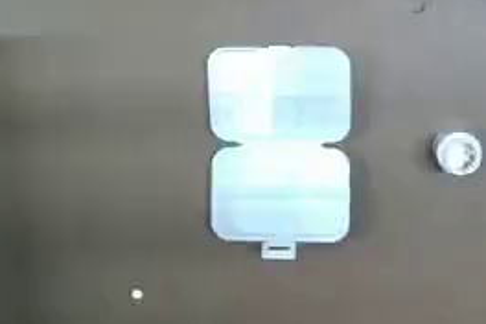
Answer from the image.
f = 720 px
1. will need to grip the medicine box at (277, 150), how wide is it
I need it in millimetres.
98 millimetres
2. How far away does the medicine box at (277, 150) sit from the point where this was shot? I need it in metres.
0.565 metres
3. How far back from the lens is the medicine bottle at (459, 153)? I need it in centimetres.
53.6 centimetres
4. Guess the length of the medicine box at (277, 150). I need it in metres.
0.164 metres
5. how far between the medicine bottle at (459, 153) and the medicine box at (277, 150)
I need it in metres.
0.142 metres
